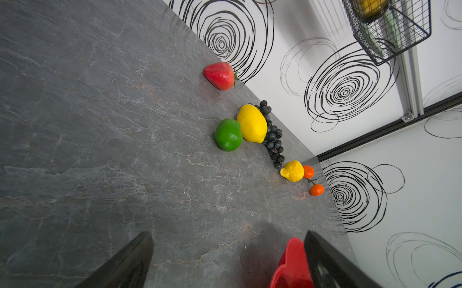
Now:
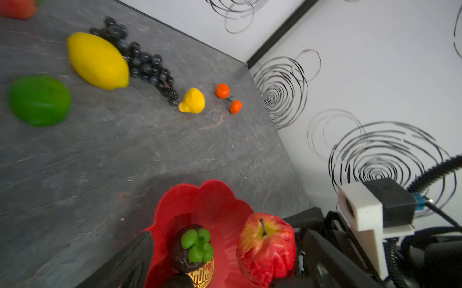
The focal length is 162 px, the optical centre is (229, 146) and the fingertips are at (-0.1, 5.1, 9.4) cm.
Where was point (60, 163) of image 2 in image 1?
[222, 178]
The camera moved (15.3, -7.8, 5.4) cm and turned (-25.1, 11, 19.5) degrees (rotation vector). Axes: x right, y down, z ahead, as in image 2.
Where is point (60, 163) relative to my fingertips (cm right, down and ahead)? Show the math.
Same point in image 1: (222, 178)
Lens distortion: small
Corrected for the turn = (222, 178) rotated by (25.1, -11, -19.5) degrees = (189, 113)
Disparity in x = 189 - 60 = 129 px
Pixels from centre = 189 - 229 = -40 px
Depth = (focal length * move right - pixels from centre * move ahead) / disparity = (162 * 15.3 - (-40) * 5.4) / 129 = (2478.6 - (-216)) / 129 = 2694.6 / 129 = 20.9 cm
Right of the camera ~ -21.9 cm
Down from the camera ~ 2.0 cm
From the fingertips = (right, down, depth) - fingertips = (-21.9, 2.0, 20.9) - (-0.1, 5.1, 9.4) = (-21.8, -3.1, 11.5) cm
Would closing now pinch that exact spot? no
